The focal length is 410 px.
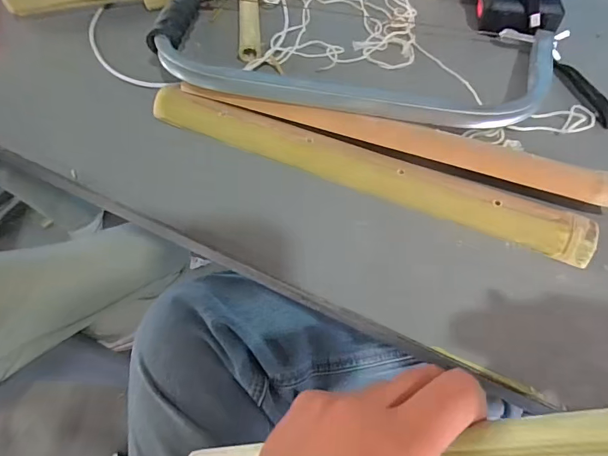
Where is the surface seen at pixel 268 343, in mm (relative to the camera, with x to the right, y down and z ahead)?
(-32, 107, 389)

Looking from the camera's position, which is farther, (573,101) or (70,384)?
(70,384)

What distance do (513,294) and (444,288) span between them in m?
0.042

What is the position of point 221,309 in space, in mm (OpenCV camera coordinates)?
(-75, 75, 391)

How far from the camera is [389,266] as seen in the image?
0.885 feet

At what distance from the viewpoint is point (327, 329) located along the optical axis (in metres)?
0.408

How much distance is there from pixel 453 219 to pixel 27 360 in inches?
25.84

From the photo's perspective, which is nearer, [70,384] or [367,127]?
[367,127]

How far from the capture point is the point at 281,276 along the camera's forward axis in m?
0.272

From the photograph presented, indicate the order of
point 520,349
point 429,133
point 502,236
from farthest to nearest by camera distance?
point 429,133
point 502,236
point 520,349

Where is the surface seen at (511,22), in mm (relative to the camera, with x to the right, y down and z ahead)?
(200, -198, 380)

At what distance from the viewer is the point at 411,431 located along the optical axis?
16.9cm

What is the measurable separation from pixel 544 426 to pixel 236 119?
0.911 feet

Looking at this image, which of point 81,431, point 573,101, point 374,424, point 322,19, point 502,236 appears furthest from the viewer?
point 81,431

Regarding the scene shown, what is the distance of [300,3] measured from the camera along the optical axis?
43.2cm

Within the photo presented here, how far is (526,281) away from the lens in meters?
0.256

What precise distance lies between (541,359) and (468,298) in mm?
52

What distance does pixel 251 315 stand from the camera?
0.397 meters

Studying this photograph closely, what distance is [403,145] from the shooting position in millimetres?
299

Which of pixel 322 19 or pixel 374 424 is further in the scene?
pixel 322 19

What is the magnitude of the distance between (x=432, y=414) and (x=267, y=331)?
0.238 meters

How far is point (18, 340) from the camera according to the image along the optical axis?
0.601m

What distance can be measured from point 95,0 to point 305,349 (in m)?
0.413
